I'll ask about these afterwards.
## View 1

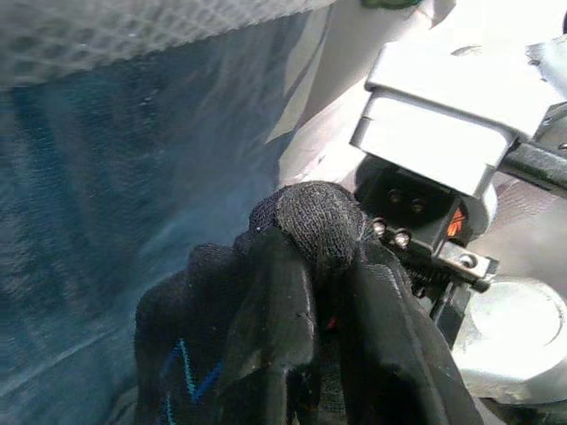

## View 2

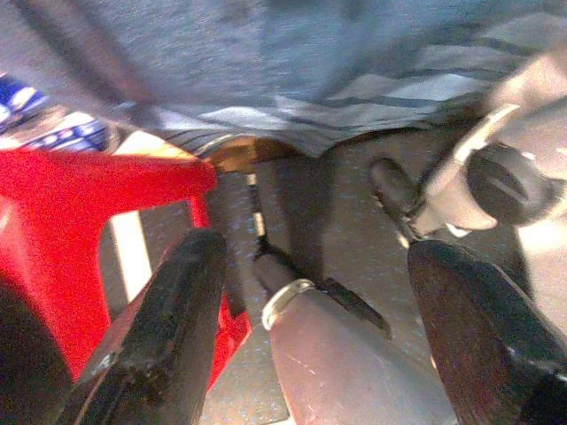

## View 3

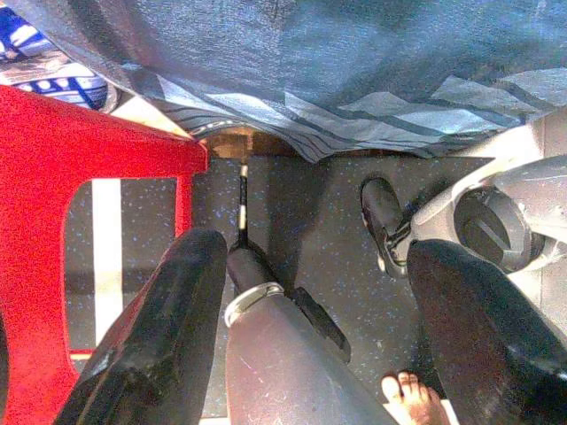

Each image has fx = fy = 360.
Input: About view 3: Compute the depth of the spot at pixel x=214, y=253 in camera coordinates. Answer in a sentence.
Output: Along the camera's viewing axis, the spot at pixel x=214, y=253 is 85mm out.
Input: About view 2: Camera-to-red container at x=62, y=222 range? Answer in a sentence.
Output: The distance from the camera to the red container at x=62, y=222 comes out to 263mm.
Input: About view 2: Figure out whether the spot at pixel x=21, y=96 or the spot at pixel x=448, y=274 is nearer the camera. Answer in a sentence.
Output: Between the spot at pixel x=21, y=96 and the spot at pixel x=448, y=274, the nearer to the camera turns out to be the spot at pixel x=448, y=274.
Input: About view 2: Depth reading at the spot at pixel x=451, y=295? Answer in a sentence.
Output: The distance from the camera to the spot at pixel x=451, y=295 is 79mm.
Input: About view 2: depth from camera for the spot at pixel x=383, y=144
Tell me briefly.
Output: The spot at pixel x=383, y=144 is at a depth of 683mm.
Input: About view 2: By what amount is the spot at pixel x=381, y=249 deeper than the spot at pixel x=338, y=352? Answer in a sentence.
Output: Along the optical axis, the spot at pixel x=381, y=249 is offset behind the spot at pixel x=338, y=352 by 512mm.
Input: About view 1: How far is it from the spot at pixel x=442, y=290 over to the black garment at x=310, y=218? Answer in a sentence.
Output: The segment joining the spot at pixel x=442, y=290 and the black garment at x=310, y=218 has a length of 73mm.
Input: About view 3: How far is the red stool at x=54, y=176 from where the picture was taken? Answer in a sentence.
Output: From the lens, the red stool at x=54, y=176 is about 252mm away.
